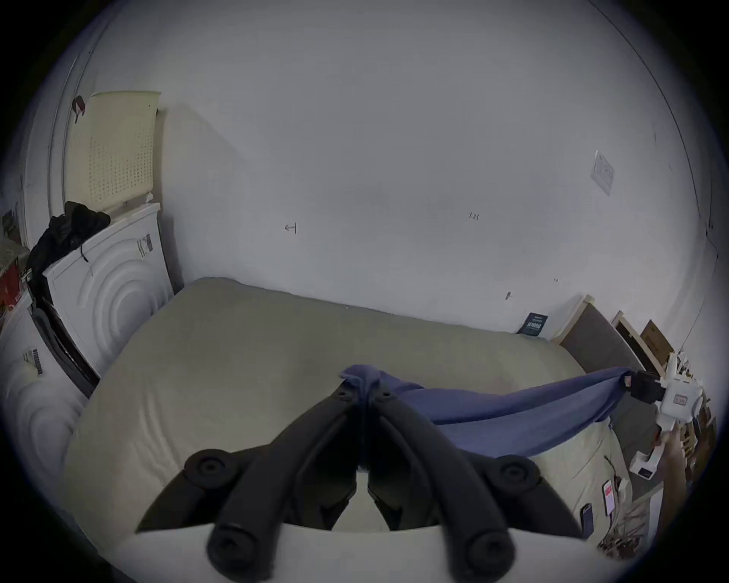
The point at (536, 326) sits 96 cm from the camera.
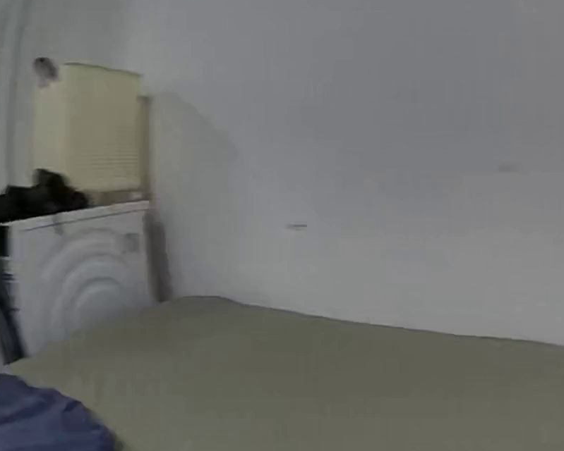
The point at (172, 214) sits 159 cm from the camera.
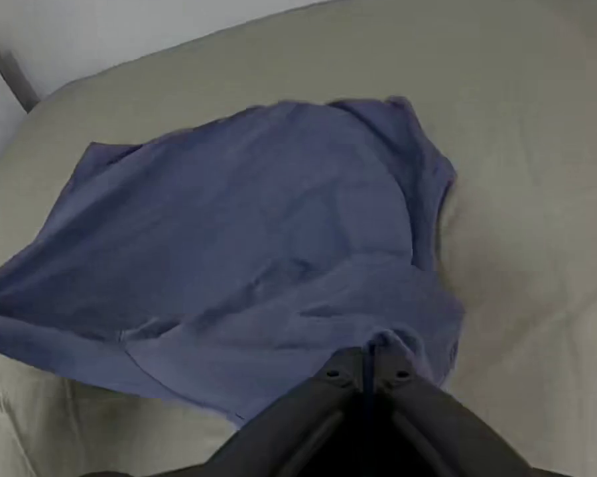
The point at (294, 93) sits 56 cm from the camera.
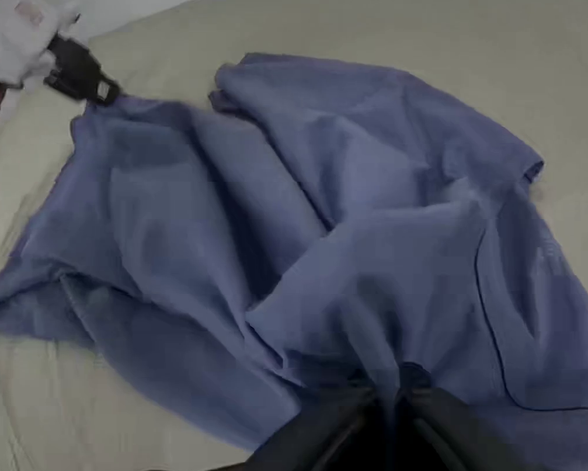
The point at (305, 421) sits 8 cm from the camera.
